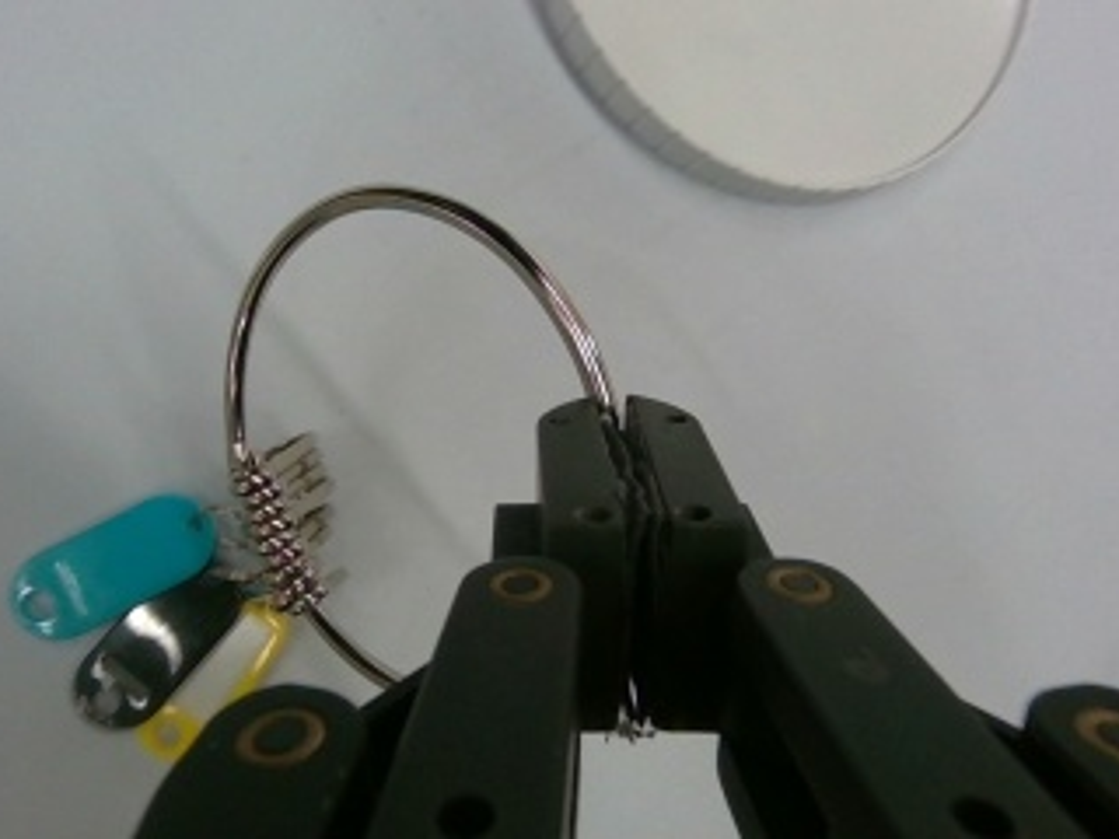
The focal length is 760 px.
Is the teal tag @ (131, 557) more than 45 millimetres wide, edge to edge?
no
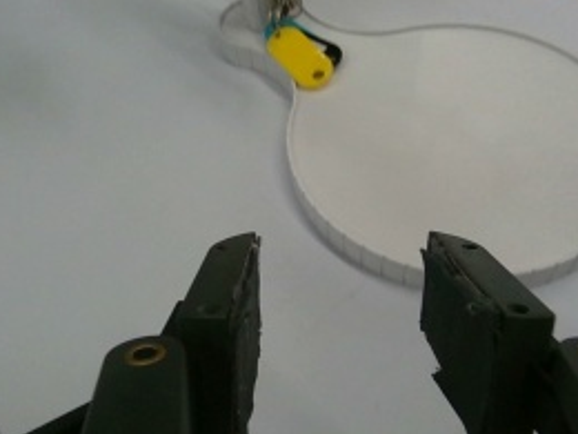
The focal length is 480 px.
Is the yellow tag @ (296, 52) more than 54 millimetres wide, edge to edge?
no
